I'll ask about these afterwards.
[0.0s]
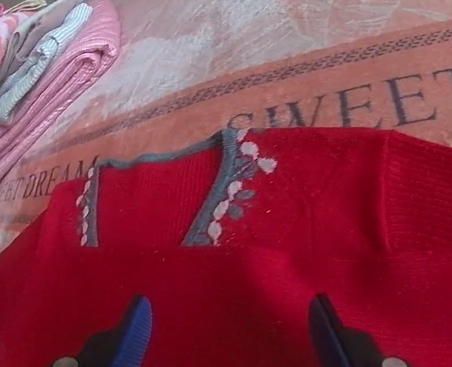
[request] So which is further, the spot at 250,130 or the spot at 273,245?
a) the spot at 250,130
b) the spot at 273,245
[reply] a
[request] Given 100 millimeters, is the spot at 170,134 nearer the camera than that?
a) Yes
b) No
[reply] b
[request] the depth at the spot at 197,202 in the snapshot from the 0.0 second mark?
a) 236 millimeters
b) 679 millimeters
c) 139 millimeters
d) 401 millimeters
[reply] a
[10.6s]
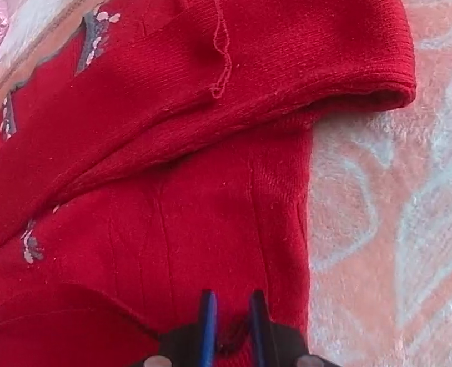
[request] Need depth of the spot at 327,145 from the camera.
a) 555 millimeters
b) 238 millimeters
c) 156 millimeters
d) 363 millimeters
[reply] c
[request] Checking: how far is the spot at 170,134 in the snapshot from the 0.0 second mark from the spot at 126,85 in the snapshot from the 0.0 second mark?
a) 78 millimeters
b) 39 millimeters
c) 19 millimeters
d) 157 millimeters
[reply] d
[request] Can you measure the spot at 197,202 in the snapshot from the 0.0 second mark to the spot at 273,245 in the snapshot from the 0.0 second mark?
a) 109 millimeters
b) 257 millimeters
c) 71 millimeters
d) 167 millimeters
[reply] c
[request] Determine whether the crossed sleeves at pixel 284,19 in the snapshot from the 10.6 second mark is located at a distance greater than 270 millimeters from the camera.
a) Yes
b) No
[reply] b
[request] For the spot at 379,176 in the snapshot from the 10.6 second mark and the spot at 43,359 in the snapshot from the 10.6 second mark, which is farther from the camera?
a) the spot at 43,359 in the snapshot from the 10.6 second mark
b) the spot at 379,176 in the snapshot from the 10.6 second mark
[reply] a
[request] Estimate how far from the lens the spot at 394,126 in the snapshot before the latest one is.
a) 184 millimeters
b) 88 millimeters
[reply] a
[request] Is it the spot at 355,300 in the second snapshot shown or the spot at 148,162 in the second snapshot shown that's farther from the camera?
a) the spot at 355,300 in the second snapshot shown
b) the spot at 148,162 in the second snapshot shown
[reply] b
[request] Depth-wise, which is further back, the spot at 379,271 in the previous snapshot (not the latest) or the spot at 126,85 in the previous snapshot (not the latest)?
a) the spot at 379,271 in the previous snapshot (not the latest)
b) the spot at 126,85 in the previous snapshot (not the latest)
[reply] b
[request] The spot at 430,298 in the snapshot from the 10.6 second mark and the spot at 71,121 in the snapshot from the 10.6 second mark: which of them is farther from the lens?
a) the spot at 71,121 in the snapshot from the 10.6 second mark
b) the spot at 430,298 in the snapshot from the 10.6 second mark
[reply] a
